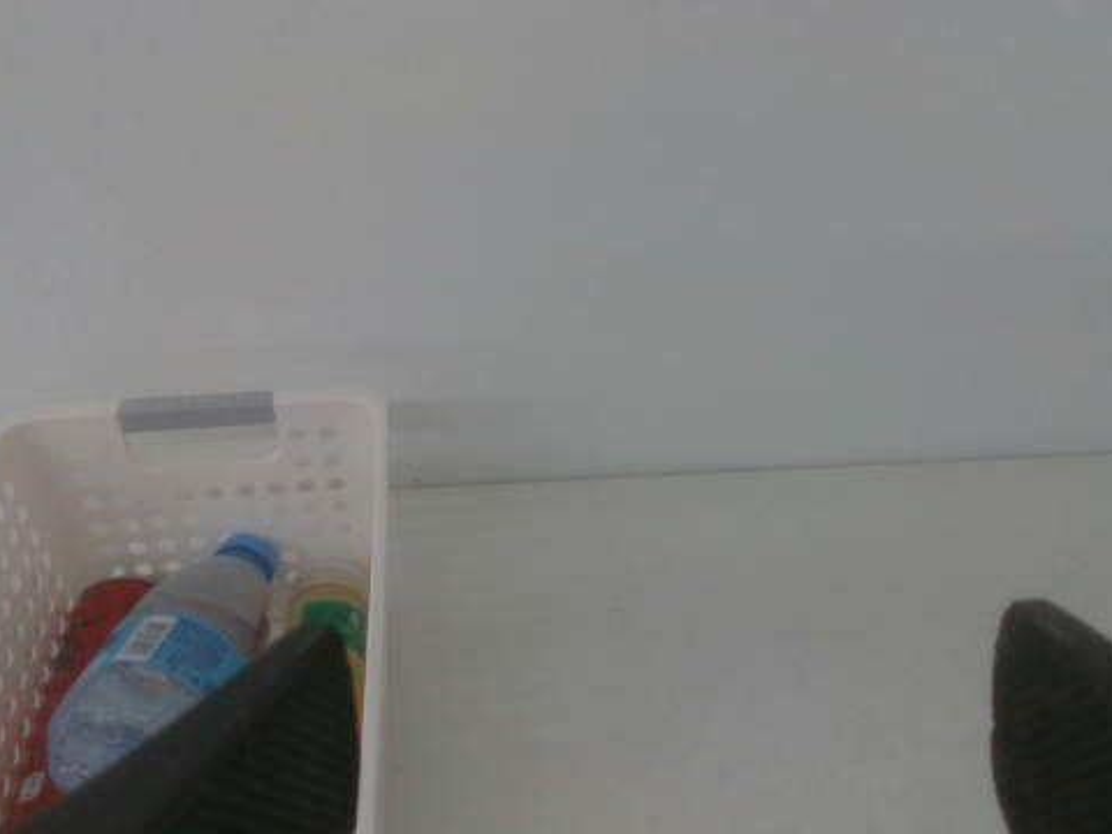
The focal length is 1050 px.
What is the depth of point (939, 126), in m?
0.568
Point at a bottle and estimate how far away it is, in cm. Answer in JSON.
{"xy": [188, 638], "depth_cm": 45.1}
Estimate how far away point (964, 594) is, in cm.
62.6
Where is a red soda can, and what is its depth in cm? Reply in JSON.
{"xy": [112, 598], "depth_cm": 55.7}
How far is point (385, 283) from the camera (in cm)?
59.7
